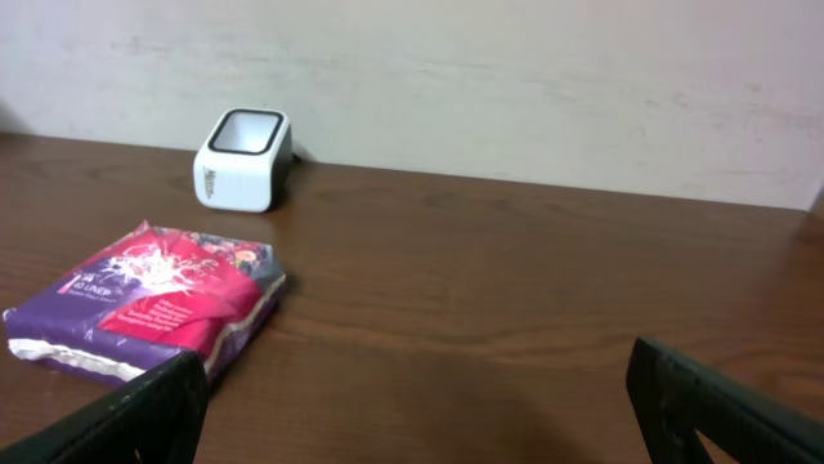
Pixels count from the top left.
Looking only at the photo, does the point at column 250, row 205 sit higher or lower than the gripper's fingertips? higher
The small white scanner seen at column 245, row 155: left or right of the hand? left
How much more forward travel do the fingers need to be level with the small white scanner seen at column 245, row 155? roughly 382 mm
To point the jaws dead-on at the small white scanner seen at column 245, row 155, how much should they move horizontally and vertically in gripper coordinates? left 183 mm and down 45 mm
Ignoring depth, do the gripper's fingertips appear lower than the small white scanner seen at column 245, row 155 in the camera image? yes
